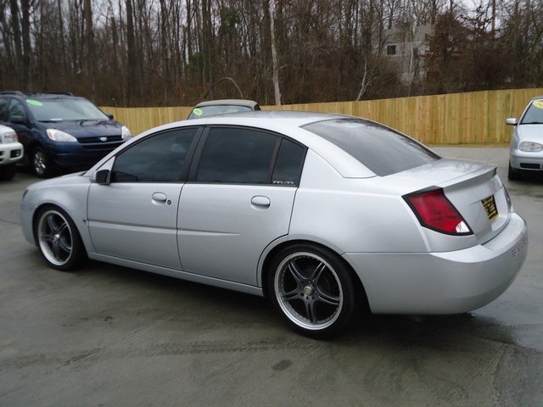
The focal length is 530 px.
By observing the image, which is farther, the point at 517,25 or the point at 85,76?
the point at 85,76

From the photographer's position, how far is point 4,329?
388 cm

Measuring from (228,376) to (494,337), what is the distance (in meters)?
1.81

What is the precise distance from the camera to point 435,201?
3215mm

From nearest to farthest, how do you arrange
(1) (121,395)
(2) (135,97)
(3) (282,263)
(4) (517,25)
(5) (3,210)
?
1. (1) (121,395)
2. (3) (282,263)
3. (5) (3,210)
4. (4) (517,25)
5. (2) (135,97)

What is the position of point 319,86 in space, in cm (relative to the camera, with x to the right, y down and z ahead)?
(286, -702, 3177)

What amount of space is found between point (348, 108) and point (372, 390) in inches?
765

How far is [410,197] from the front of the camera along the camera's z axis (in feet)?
10.5

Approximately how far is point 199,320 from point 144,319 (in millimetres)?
422

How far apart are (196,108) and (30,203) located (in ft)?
25.0

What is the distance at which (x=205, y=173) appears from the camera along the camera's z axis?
4094 mm

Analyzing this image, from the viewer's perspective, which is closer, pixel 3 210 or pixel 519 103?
pixel 3 210

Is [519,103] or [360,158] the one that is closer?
[360,158]

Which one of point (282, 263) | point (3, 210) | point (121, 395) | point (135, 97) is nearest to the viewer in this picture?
point (121, 395)

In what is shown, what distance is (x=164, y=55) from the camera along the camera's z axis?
3891 centimetres

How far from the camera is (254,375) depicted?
317cm

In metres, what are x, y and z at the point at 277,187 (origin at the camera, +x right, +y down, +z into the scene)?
(0.04, -0.11, 3.65)

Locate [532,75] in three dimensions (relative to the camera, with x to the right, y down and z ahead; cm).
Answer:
(1215, -595, 2478)

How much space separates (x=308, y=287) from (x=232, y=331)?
67 cm

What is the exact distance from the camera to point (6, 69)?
1875 inches

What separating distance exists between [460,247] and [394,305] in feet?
1.75

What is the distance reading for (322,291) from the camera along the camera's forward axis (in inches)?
139

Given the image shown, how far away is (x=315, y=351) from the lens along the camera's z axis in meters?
3.43
